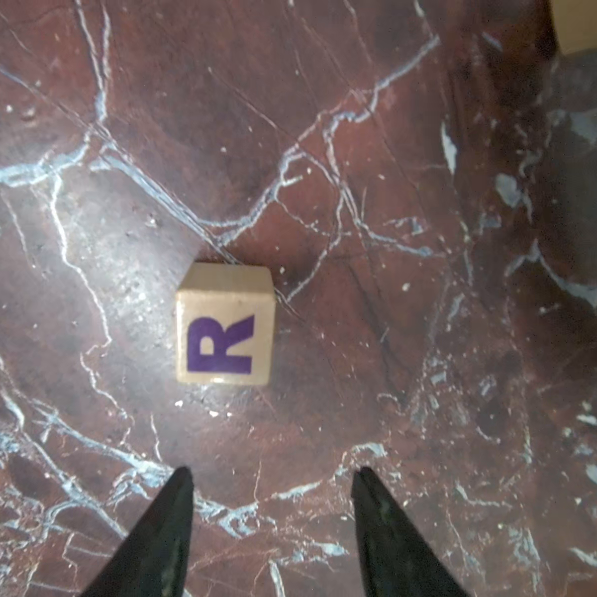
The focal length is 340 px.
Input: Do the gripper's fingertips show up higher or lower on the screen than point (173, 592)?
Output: Higher
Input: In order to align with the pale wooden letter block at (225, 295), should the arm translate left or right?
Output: Left
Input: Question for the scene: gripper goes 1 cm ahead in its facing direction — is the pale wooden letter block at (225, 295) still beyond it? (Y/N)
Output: Y
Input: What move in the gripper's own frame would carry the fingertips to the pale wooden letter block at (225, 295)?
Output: Left 1.4 cm, up 4.4 cm, forward 2.5 cm
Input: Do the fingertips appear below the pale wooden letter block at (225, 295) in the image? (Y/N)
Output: Y
